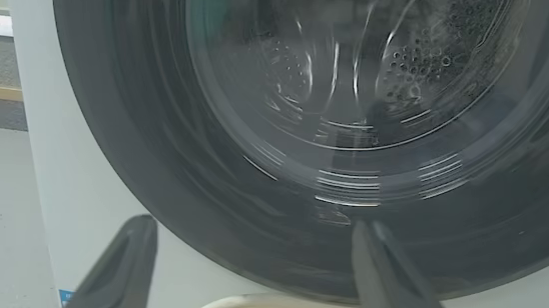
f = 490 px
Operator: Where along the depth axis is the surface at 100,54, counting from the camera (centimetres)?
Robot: 37.9 centimetres
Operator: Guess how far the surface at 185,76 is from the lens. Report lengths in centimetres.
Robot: 41.7 centimetres
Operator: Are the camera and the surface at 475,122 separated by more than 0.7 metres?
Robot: no
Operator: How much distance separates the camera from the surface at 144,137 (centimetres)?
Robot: 41.4 centimetres
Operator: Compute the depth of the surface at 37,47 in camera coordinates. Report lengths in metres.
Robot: 0.414 metres
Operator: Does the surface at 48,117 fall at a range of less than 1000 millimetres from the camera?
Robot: yes
